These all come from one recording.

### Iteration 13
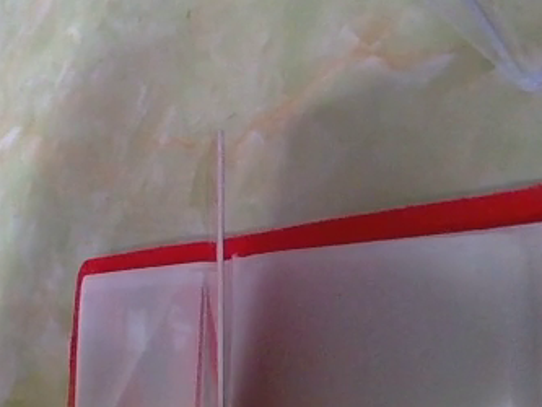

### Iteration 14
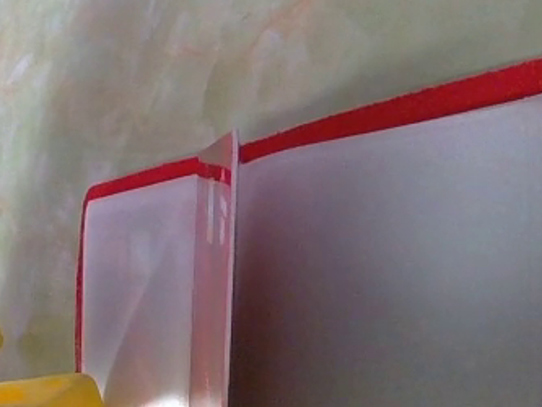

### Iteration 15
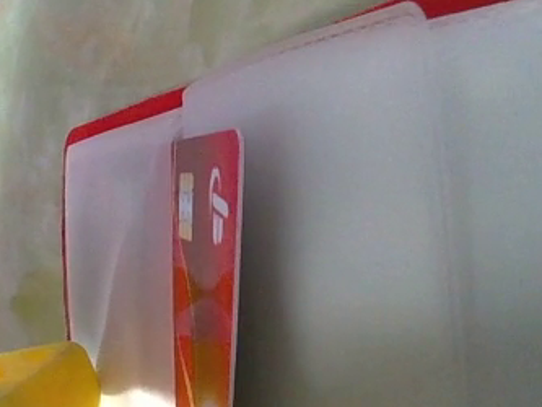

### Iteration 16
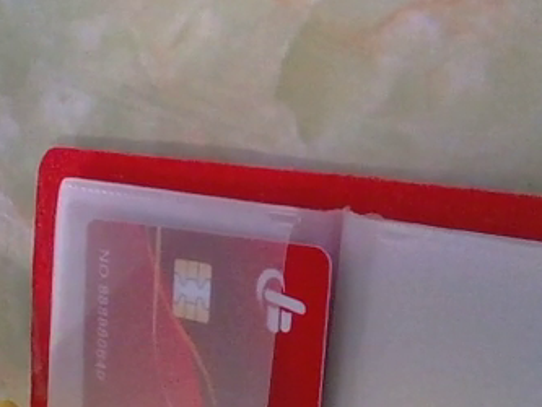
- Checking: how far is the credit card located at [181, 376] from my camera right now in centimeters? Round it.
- I'd say 12 cm.
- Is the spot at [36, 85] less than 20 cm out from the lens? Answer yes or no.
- yes
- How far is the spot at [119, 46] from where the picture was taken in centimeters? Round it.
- Maybe 14 cm.
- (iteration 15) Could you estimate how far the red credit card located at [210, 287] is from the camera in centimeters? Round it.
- The camera is 11 cm from the red credit card located at [210, 287].
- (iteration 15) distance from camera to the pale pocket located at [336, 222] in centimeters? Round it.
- Its depth is about 10 cm.
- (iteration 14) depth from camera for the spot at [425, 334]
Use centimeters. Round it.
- Maybe 9 cm.
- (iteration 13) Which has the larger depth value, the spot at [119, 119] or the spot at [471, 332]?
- The spot at [119, 119] is further.
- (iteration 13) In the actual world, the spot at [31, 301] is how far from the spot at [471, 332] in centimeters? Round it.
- About 18 cm apart.
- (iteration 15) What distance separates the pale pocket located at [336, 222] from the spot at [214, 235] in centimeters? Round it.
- That's roughly 2 cm.
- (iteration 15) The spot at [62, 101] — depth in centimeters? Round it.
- Estimated at 18 cm.
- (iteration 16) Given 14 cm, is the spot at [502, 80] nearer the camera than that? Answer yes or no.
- yes
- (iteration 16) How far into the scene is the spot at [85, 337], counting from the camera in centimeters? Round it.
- I'd say 13 cm.
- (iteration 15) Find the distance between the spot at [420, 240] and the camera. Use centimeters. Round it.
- Around 9 cm.
